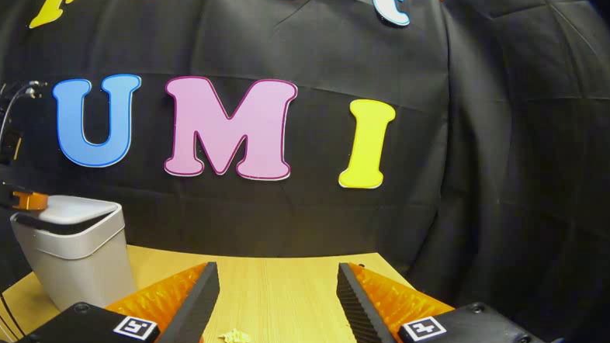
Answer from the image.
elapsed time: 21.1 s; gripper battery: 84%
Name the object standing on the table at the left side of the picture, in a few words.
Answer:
A white bin
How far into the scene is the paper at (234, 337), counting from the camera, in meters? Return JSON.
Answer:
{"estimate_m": 0.407}
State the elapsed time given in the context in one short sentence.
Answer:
The elapsed time is 21.1 s.
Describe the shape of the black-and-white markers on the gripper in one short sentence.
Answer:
The markers are square.
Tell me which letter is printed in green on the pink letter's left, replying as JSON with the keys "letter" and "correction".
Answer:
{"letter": "U", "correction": "The letter to the left of the pink one is blue, not green."}
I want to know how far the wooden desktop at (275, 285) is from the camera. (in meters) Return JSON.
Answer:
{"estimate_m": 0.655}
